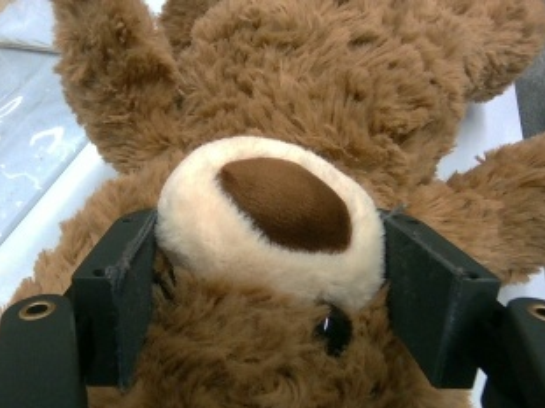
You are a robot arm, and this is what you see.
What's the z-distance of the bear from the camera, in cm?
Answer: 16.2 centimetres
Determine the physical width of the cream muzzle. (in cm)
Answer: 5.9 centimetres
How far away from the viewer does the cream muzzle sit, in cm?
Answer: 9.6 centimetres
